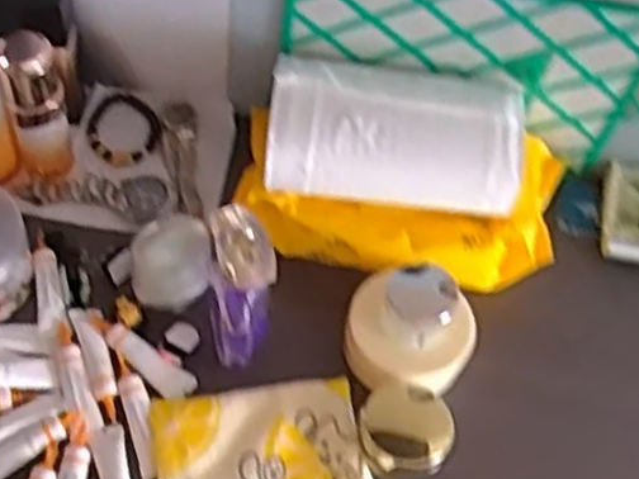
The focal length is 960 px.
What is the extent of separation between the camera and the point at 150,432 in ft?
1.93

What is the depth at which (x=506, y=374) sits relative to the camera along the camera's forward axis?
659mm

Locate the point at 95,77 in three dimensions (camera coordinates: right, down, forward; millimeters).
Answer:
(-174, -125, 730)

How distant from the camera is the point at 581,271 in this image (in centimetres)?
69.7

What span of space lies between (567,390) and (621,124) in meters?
0.18

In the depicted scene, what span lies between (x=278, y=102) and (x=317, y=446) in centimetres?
21.7

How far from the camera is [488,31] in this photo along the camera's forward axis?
0.62 m

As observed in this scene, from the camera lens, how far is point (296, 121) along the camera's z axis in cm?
61.0

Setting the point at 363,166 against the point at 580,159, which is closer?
the point at 363,166

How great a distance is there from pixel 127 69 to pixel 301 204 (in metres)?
0.19

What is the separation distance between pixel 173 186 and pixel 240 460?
0.22 m

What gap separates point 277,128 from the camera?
60.6 cm

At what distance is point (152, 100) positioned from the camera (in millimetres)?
749

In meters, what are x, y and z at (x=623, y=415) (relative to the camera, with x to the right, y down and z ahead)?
(0.195, 0.116, 0.659)

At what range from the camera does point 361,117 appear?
2.010 ft

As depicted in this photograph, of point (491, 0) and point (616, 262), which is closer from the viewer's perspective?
point (491, 0)

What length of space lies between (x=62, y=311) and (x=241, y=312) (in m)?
0.13

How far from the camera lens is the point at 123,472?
57.4cm

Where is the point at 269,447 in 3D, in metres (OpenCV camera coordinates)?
(-0.032, 0.129, 0.589)

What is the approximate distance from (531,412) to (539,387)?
1.9 centimetres
